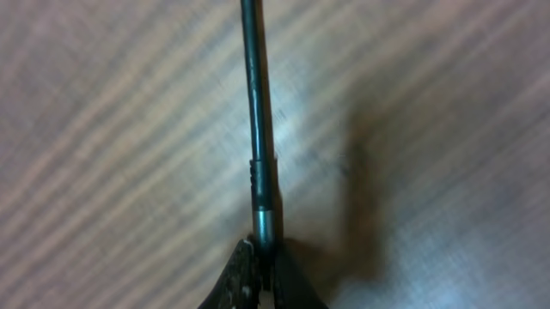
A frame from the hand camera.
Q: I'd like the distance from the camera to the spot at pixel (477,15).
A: 8.2 cm.
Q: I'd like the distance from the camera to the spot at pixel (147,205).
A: 10.8 cm.
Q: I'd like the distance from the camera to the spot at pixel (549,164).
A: 8.3 cm.
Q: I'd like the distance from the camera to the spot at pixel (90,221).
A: 11.4 cm.
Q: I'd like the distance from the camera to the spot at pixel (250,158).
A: 9.9 cm.
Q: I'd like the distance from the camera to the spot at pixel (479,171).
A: 8.6 cm.
